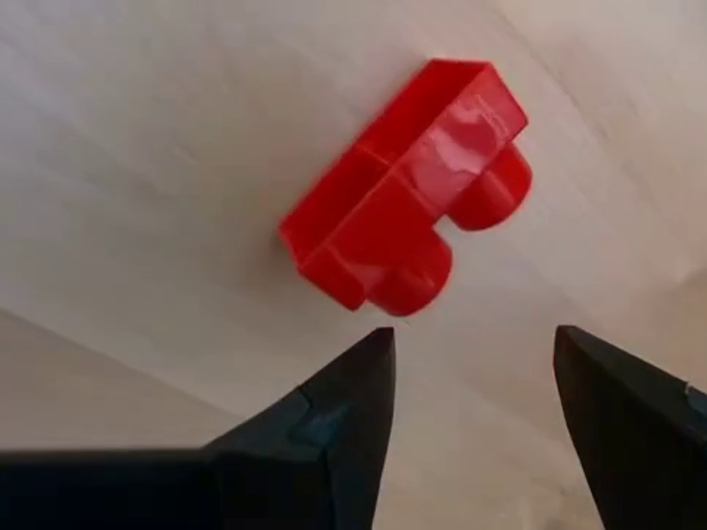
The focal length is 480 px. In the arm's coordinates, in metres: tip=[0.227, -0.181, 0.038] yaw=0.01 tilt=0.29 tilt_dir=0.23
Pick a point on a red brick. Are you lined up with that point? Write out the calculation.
Red brick: pixel (405, 184)
Spot straight below the gripper: (437, 307)
Error right in the picture ≈ -0.010 m
Error up in the picture ≈ 0.035 m
Picture right, in the arm's axes = (cos(yaw), sin(yaw)) = (cos(0.01), sin(0.01)) = (1.000, 0.010)
Picture up, in the arm's axes = (-sin(yaw), cos(yaw)) = (-0.010, 1.000)
Move = error right * picture right + error up * picture up = -0.010 * (1.000, 0.010) + 0.035 * (-0.010, 1.000) = (-0.010, 0.035) m
Target = tip + move = (0.227, -0.181) + (-0.010, 0.035) = (0.217, -0.146) m
Length of the move = sqrt((-0.010)^2 + 0.035^2) = 0.036 m
Lined up (within 0.02 m)? 0.036 >= 0.02, so no
